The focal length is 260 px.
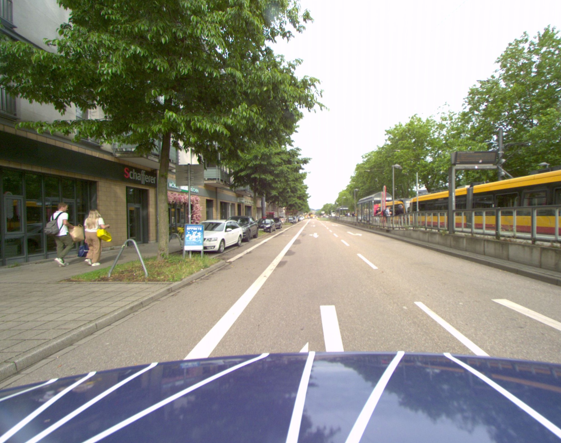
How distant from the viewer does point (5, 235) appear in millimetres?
9193

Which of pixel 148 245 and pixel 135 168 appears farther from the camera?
pixel 148 245

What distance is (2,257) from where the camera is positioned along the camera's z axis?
9110 mm

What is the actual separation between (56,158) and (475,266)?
1406 cm

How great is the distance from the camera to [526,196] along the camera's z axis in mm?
12257

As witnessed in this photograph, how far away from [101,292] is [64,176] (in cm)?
658

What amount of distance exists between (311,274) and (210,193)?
17.9 m

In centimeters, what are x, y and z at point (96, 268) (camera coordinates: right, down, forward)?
(-558, 146, 891)

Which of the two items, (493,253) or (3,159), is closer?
(493,253)

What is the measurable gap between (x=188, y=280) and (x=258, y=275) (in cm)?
187

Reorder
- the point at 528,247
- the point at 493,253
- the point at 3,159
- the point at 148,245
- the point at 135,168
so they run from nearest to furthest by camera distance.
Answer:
1. the point at 528,247
2. the point at 493,253
3. the point at 3,159
4. the point at 135,168
5. the point at 148,245

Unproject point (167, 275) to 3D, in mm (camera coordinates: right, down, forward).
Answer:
(-2942, 1447, 7445)

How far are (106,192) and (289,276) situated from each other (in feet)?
31.4

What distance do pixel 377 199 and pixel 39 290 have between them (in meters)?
22.3

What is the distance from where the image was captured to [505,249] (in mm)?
6492

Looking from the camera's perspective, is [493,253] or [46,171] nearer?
[493,253]

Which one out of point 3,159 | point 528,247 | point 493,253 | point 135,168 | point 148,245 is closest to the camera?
point 528,247

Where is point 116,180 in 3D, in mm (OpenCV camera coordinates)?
(-7236, -1847, 12912)

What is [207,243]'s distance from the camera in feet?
38.1

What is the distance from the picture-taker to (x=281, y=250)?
13.3m

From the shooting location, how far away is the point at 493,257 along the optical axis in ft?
22.9

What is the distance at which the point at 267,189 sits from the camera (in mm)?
23166

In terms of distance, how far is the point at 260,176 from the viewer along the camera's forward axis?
70.4ft
